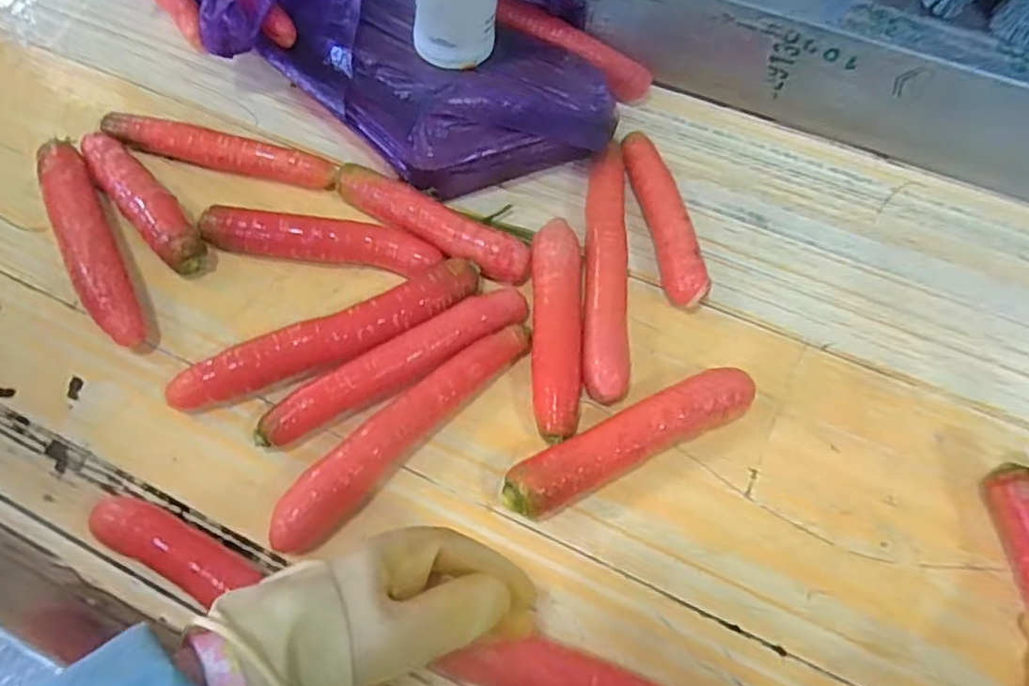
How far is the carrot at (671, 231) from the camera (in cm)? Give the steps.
Endpoints: (637, 132), (692, 308)
Real size ≈ 17.1 cm
Size in pixels = sqrt((692 - 637)^2 + (308 - 132)^2) = 184 px
Focal length ≈ 640 px
Depth = focal length * real size / size in pixels = 640 * 17.1 / 184 = 59.5 cm
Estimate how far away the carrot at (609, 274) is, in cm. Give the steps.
Endpoints: (606, 149), (606, 405)
Real size ≈ 22.8 cm
Size in pixels = 405 - 149 = 256 px
Depth = focal length * real size / size in pixels = 640 * 22.8 / 256 = 57.0 cm
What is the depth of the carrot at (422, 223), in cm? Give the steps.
Endpoints: (337, 178), (530, 270)
Real size ≈ 19.4 cm
Size in pixels = sqrt((530 - 337)^2 + (270 - 178)^2) = 214 px
Depth = focal length * real size / size in pixels = 640 * 19.4 / 214 = 58.0 cm
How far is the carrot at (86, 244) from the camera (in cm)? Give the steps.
Endpoints: (47, 143), (130, 349)
Real size ≈ 19.7 cm
Size in pixels = sqrt((130 - 47)^2 + (349 - 143)^2) = 222 px
Depth = focal length * real size / size in pixels = 640 * 19.7 / 222 = 56.8 cm
